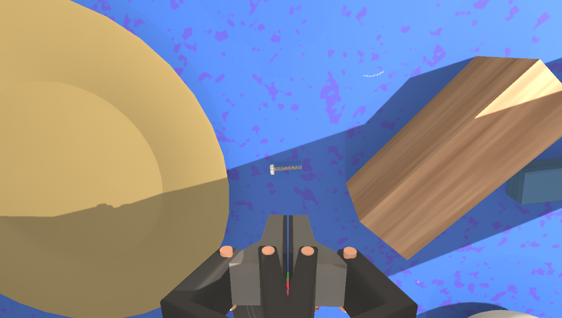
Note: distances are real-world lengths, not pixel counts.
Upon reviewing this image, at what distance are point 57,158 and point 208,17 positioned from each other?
150 mm

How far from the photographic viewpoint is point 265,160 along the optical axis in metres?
0.221

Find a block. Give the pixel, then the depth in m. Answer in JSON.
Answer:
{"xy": [458, 150], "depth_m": 0.158}

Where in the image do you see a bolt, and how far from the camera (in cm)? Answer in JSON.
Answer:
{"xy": [283, 168], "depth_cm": 21.8}

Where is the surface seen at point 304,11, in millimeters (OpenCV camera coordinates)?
(14, -90, 187)

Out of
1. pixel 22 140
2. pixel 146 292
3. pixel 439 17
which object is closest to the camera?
pixel 439 17

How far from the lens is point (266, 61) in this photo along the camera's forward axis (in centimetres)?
19.8

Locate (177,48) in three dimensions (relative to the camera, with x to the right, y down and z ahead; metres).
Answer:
(-0.067, -0.071, 0.197)

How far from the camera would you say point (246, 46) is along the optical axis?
0.195m

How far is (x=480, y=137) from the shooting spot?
0.155 metres

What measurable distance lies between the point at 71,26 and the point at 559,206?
13.70 inches

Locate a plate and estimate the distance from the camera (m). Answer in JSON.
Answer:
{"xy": [99, 166], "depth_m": 0.224}

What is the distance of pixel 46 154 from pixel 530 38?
1.087 feet

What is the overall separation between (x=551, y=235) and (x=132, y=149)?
31.7 centimetres

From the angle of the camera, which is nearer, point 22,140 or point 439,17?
point 439,17

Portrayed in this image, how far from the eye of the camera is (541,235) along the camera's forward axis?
0.231 meters

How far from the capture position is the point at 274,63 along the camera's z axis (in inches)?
7.79

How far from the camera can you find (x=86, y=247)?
25.0cm

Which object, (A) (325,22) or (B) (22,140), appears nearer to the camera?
(A) (325,22)

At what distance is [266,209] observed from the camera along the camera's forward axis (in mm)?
235
